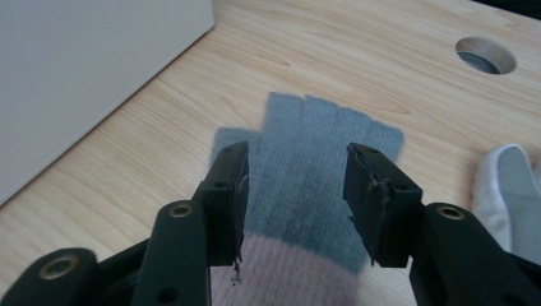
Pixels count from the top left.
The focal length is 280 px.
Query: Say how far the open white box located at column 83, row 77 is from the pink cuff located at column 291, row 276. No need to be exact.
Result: 16 cm
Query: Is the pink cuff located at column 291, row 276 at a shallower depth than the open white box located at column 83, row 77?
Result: yep
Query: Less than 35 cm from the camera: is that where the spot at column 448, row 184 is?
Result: yep
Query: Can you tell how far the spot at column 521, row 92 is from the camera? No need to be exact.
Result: 22 cm
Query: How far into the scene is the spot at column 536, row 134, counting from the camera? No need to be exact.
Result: 19 cm
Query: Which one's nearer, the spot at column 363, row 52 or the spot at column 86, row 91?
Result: the spot at column 86, row 91
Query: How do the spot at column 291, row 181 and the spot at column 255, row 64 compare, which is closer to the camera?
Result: the spot at column 291, row 181
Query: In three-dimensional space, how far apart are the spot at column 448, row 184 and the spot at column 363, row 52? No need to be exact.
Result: 13 cm
